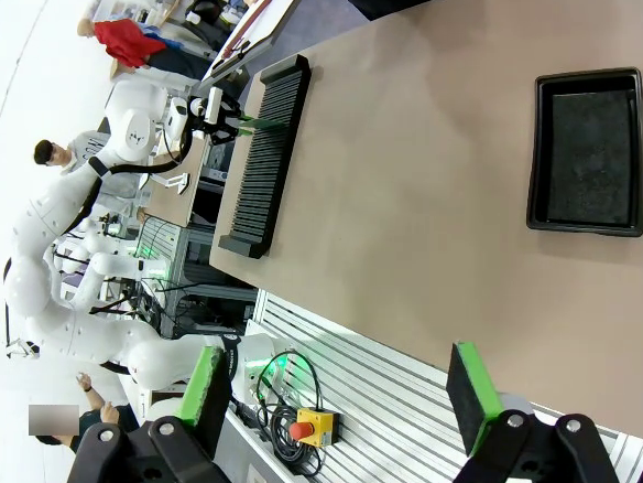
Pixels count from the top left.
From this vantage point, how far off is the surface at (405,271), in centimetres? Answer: 56.7 centimetres
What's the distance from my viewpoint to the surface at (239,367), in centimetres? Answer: 96.3 centimetres
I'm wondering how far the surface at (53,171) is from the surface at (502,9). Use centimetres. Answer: 484.3 centimetres
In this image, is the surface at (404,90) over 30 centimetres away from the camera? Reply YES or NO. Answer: YES
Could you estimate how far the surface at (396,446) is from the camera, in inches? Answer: 27.0 inches
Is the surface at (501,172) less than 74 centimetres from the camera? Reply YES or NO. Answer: YES
